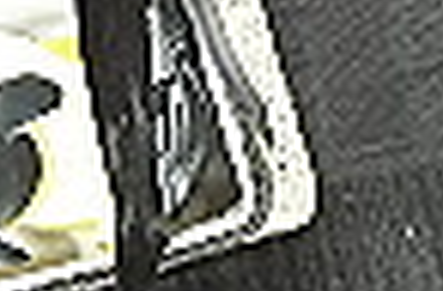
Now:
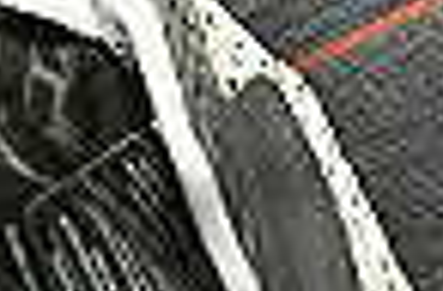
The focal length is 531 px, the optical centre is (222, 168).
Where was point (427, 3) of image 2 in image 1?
out of view
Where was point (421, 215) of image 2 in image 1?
[294, 40]
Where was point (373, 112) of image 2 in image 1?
out of view
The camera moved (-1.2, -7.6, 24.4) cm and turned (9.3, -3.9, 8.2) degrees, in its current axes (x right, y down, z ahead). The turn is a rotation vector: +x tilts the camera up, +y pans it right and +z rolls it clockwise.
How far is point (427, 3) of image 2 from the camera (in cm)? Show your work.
Match in image 1: out of view, so can't triangulate
Depth ≈ 29.2 cm
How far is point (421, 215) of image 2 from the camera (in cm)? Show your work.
Match in image 1: (294, 40)
Lens distortion: small
Without the rotation = (294, 40) rotated by (-9.3, 3.9, -8.2) degrees = (316, 116)
Parallax in x = 316 - 421 = -105 px
Pixels from centre = 316 - 222 = 94 px
Depth = (focal length × move right - pixels from centre × move ahead) / parallax = (531 × (-1.2) - 94 × 24.4) / (-105) = (-637.2 - 2293.6) / (-105) = -2930.8 / (-105) = 27.9 cm
